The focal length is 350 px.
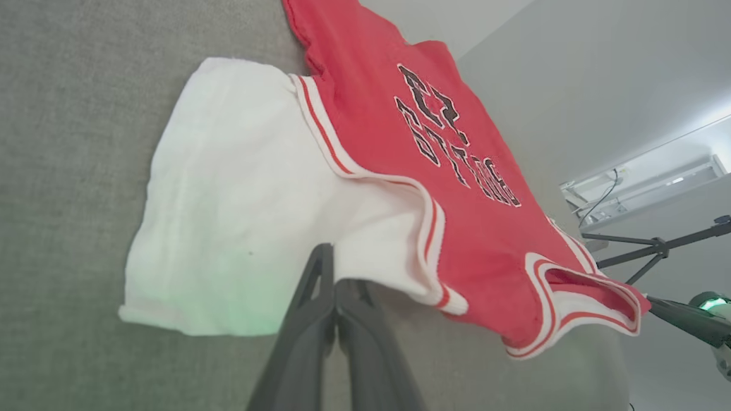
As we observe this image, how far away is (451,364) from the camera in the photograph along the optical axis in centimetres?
25.0

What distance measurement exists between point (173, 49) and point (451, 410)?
10.89 inches

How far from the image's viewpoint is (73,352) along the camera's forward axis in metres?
0.11

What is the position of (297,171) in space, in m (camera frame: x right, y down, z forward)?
(-0.034, -0.017, 0.171)

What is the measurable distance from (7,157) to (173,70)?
8.7cm

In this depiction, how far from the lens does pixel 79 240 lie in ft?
0.40

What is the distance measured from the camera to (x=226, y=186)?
0.15m

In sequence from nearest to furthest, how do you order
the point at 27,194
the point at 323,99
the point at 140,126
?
the point at 27,194 → the point at 140,126 → the point at 323,99

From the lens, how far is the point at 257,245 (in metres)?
0.14

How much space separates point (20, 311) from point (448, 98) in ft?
1.27

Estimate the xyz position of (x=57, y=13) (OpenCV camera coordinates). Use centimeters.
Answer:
(-14.4, -9.1, 14.4)

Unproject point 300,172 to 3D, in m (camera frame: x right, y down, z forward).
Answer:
(-0.033, -0.017, 0.172)

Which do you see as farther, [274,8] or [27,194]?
[274,8]

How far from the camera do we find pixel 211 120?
159 mm

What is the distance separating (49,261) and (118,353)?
0.135ft

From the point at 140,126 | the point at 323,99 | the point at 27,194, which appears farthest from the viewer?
the point at 323,99

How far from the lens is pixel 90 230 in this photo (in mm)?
124

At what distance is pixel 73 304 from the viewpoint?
0.11m

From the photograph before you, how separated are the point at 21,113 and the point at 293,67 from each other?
15.9cm

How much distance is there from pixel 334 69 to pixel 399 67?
4.48 inches

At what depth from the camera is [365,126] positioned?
0.780 feet

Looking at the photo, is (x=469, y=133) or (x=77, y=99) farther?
(x=469, y=133)

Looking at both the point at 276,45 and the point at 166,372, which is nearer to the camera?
the point at 166,372
